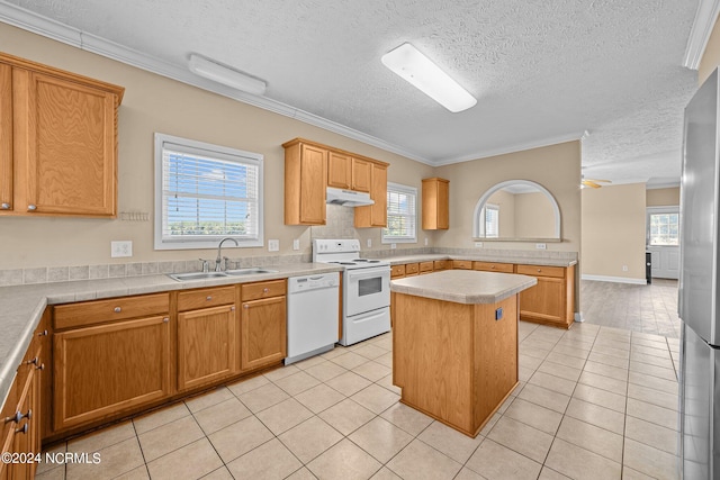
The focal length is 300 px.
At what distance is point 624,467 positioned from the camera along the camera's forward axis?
1667 millimetres

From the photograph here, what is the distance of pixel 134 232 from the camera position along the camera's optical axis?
2510 millimetres

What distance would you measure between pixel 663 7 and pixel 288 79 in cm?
281

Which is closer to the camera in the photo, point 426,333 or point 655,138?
point 426,333

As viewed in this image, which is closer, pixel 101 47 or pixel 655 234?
pixel 101 47

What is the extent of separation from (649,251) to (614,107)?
24.3ft

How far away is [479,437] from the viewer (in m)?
1.91

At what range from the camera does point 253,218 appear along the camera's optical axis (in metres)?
3.30

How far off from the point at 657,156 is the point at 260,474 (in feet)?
24.8

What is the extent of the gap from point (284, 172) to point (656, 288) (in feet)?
28.3

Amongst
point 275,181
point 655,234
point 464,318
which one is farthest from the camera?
point 655,234

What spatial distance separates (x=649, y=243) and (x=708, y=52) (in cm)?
886

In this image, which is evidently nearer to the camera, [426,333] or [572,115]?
[426,333]

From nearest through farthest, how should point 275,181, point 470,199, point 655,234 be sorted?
point 275,181 < point 470,199 < point 655,234

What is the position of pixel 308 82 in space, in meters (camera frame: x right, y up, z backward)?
(-0.50, 1.54, -2.97)

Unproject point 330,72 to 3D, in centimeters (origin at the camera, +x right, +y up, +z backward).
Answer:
(-27, 154, -279)

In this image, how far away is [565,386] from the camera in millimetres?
2545

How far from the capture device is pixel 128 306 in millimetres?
2006

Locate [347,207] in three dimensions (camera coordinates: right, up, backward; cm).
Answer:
(-18, 47, -433)

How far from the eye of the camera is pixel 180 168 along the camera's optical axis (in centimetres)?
279

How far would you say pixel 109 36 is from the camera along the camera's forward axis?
7.44ft

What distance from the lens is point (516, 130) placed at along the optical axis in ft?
14.0

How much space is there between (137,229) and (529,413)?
11.0 ft
